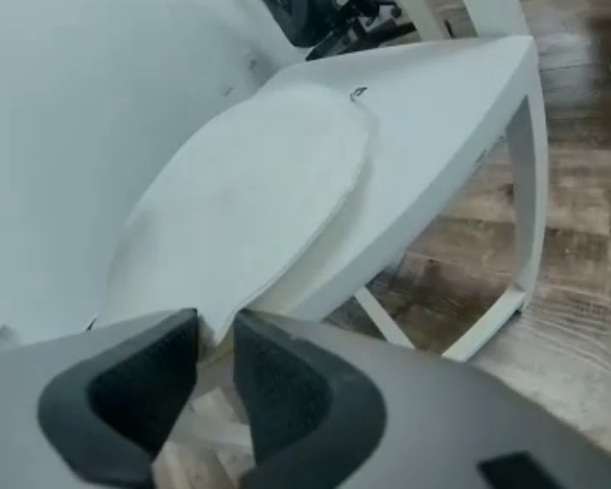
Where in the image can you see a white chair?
(464, 120)

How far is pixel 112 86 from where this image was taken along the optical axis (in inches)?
32.60

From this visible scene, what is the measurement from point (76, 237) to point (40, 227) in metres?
0.181

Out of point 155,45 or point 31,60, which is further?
point 155,45

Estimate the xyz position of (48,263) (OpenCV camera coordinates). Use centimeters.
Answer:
(-115.2, 15.8, 83.7)

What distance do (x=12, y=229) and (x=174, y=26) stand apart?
1.343 m

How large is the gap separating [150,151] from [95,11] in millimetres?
815

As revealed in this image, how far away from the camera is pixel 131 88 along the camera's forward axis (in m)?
0.892

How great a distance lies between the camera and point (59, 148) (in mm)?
746

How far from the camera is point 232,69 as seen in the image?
1220mm

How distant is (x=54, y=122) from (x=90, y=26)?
0.533 metres

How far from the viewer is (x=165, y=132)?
1069 millimetres

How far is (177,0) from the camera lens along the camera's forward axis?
0.896 meters

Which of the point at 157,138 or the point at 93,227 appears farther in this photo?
the point at 157,138

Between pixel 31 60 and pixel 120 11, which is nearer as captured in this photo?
pixel 31 60

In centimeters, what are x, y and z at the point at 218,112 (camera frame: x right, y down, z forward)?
(-44.2, -71.7, 123.3)

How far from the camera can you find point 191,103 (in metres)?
1.116

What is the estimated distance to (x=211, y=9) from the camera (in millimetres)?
1038
